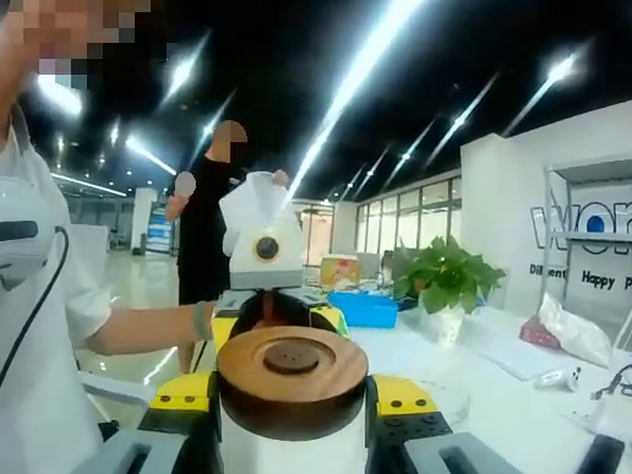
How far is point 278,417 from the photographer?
7.4 cm

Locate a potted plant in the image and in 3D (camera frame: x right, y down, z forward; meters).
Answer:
(446,281), at (0.403, 0.130, 0.727)

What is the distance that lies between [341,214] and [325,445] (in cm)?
568.5

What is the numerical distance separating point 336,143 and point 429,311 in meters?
4.022

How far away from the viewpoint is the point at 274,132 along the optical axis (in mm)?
4023

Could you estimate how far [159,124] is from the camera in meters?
3.471

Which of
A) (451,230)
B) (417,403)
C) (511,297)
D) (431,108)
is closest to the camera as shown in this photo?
(417,403)

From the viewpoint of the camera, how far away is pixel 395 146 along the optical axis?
4127 millimetres

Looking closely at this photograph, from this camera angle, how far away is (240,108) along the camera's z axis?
3314 mm

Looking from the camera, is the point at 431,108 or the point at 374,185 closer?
the point at 431,108

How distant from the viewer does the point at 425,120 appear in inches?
126.68

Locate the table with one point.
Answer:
[513, 409]

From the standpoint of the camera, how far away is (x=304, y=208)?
5.626 m

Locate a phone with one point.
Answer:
(597,470)

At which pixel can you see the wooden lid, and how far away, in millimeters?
[293,379], 87 millimeters

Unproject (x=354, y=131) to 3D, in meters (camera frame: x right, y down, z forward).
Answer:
(0.623, -1.673, 3.891)

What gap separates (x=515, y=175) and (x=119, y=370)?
4329 millimetres

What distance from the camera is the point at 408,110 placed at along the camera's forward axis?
10.149ft

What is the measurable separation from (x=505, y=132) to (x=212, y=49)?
3.554 meters

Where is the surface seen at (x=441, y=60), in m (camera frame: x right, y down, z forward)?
(1.314, -1.830, 2.018)

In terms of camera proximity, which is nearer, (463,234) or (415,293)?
(415,293)
